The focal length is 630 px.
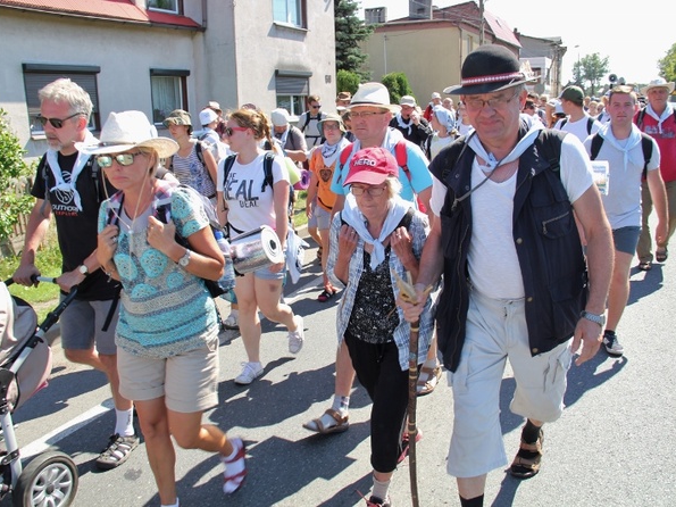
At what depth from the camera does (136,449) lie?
152 inches

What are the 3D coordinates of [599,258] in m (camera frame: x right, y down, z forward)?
(1.10, 0.02, 2.63)

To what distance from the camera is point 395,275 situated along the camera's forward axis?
9.32ft

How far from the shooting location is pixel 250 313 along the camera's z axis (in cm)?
472

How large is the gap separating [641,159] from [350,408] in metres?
3.17

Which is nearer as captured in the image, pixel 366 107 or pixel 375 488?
pixel 375 488

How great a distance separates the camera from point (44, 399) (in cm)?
467

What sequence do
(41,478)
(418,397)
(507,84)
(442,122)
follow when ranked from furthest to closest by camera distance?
(442,122) → (418,397) → (41,478) → (507,84)

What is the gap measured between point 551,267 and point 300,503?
1771 mm

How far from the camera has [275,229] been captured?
15.3 ft

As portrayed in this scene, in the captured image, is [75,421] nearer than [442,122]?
Yes

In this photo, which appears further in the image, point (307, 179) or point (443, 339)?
point (307, 179)

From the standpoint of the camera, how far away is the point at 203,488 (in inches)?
135

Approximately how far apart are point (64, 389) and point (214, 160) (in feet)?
9.23

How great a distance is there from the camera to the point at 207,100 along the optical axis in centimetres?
1584

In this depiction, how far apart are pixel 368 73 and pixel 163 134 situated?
20.2 metres

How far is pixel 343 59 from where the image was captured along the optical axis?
102ft

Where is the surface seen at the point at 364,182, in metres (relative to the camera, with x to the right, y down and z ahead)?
(0.13, -0.35, 3.06)

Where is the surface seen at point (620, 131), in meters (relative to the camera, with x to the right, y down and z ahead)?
(2.35, -1.02, 5.19)

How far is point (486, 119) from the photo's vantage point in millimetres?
2637

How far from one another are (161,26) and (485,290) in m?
13.2

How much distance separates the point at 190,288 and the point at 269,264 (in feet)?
2.34

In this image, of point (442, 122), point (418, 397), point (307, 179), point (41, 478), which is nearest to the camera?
point (41, 478)
